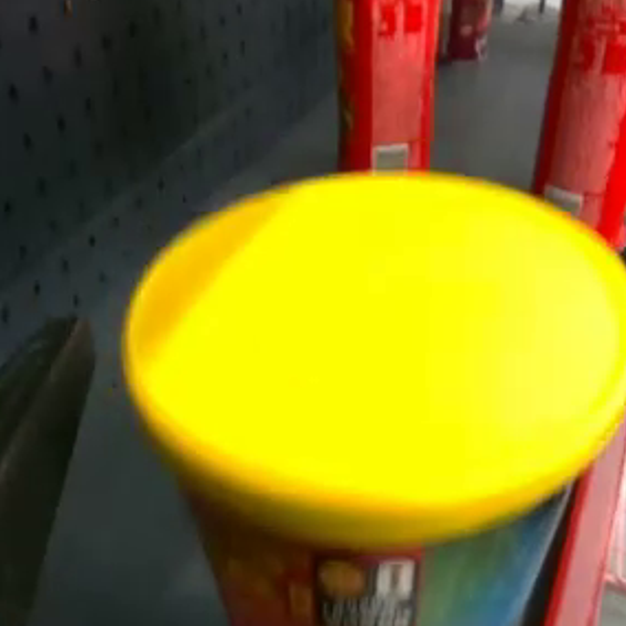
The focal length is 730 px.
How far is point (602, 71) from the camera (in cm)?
39.1
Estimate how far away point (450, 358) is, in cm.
10.0
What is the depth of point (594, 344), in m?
0.101
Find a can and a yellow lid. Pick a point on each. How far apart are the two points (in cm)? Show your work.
Can: pixel (375, 95), depth ≈ 46.8 cm
Yellow lid: pixel (384, 336), depth ≈ 10.3 cm
Offset across the image ≈ 17.8 cm
Depth offset = 46.8 - 10.3 = 36.5 cm
Total distance = √(offset across the image² + depth offset²) = √(17.8² + 36.5²) = 40.6 cm
